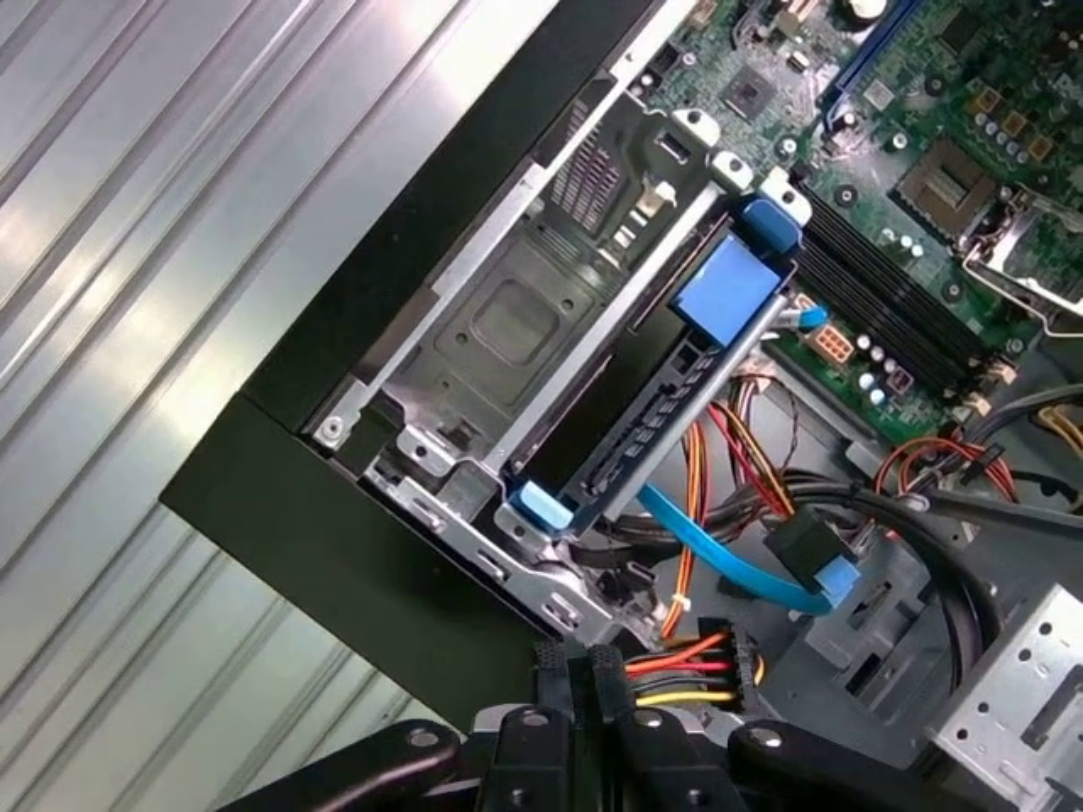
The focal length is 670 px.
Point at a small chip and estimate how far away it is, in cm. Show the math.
Location: (750, 92)
Edges: (732, 79), (766, 107)
Size in the image = √((766 − 732)² + (107 − 79)²) = 44 px
Physical size ≈ 2.2 cm
Distance from the camera = focal length × physical size ÷ size in the image = 670 × 2.2 ÷ 44 = 33.5 cm
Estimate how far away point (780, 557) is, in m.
0.155
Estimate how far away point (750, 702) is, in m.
0.171
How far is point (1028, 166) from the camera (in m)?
0.344
